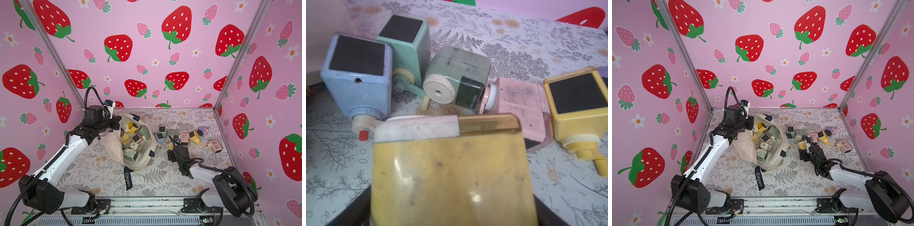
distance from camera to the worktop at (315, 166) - 138 mm
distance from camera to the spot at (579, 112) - 149 mm
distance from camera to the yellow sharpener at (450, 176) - 56 mm
